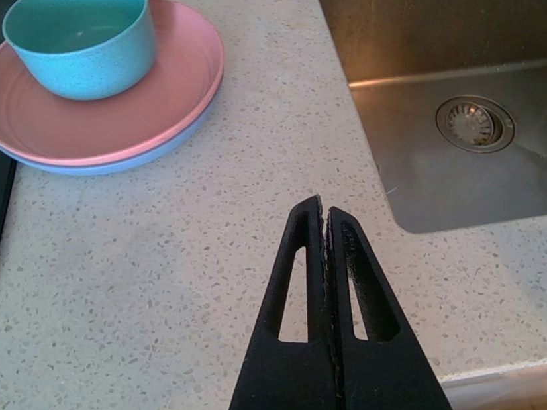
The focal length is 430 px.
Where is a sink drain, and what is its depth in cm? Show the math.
Position in the image: (475, 124)
Edge pixels: (436, 124), (514, 124)
Size in pixels = 514 − 436 = 78 px
Physical size ≈ 12.0 cm
Distance = focal length × physical size ÷ size in pixels = 430 × 12.0 ÷ 78 = 66.2 cm
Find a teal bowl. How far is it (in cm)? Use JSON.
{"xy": [78, 30], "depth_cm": 38.6}
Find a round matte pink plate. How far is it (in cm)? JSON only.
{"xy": [60, 131], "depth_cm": 35.8}
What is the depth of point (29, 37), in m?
0.355
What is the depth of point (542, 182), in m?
0.608
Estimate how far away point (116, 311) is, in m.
0.298
